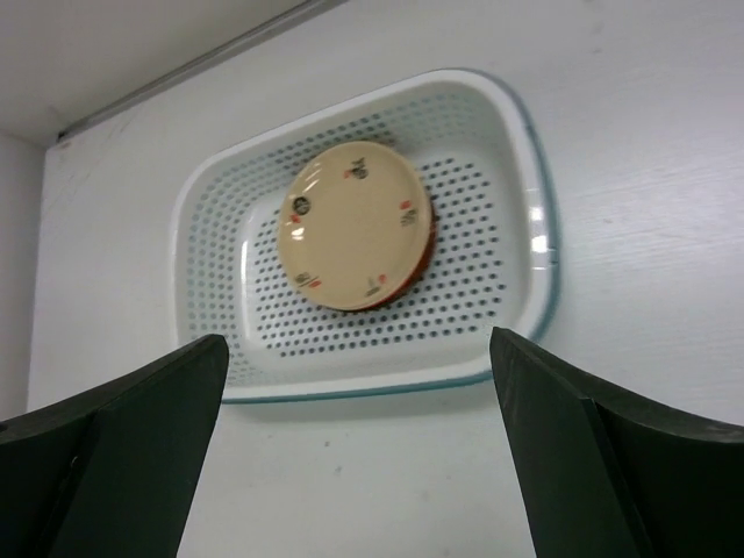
- 69cm forward along the gripper axis — would that still leave it short of the white perforated bin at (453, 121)?
A. Yes B. No
- B. No
- 30cm forward along the gripper axis — would that still leave it short of the orange plate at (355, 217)?
A. Yes B. No
- B. No
- Which side would I find the white perforated bin on relative to my fingers, left or right?
A. left B. right
- B. right
- For the orange plate, what's the left/right correction for the gripper in centimetres?
- Left: 1.1cm.
